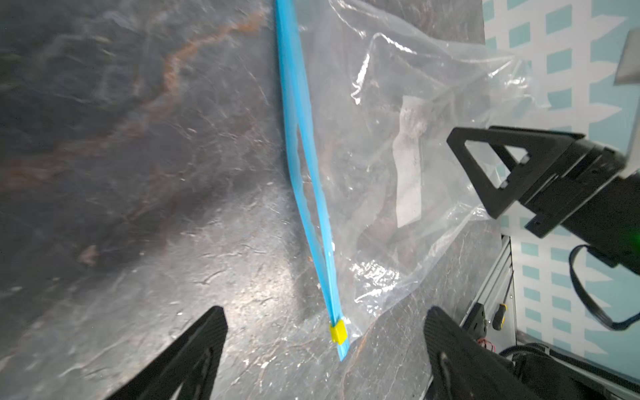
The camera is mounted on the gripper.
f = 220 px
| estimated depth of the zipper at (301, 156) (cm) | 18 |
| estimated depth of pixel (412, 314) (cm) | 28 |
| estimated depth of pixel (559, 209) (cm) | 16 |
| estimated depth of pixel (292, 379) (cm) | 18 |
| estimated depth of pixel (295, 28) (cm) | 17 |
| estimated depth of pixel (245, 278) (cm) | 15 |
